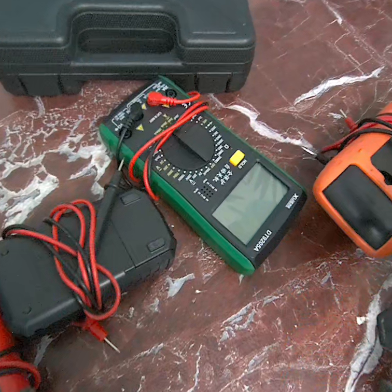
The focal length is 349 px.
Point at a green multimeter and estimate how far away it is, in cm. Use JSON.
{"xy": [208, 181], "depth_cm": 27.9}
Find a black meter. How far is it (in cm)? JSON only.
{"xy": [32, 287], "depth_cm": 22.2}
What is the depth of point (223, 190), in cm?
27.8
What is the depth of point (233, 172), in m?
0.285
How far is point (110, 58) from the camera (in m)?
0.306
